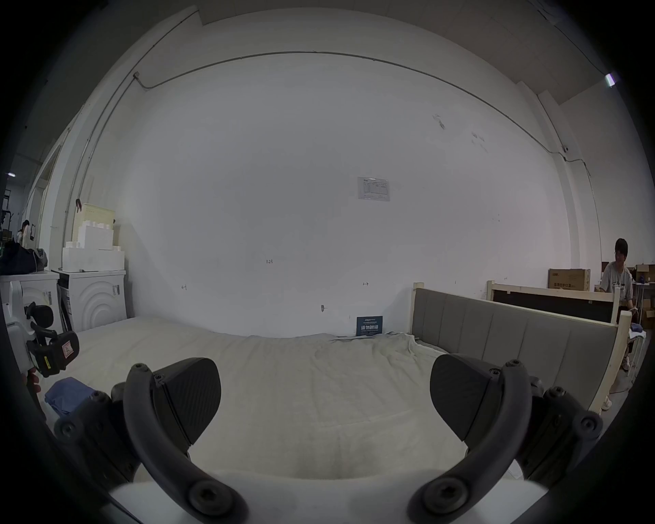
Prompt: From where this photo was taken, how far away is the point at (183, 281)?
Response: 111.3 cm

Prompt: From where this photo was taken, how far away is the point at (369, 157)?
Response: 123.7 cm

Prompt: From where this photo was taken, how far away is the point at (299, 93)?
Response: 119.4 cm

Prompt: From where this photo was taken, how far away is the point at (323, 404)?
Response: 50.3 cm

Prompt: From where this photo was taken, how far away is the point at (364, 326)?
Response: 121.3 cm

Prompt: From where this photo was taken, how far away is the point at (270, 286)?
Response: 116.8 cm

